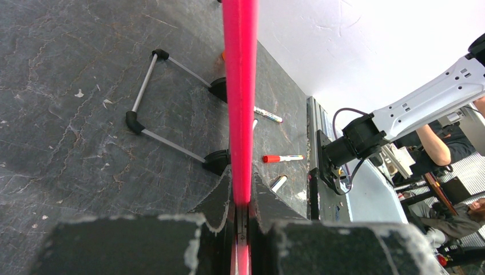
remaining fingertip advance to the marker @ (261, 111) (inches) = 10.8
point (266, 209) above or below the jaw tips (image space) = below
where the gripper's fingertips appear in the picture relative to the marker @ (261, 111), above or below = below
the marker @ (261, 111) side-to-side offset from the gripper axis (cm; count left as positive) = -3.3
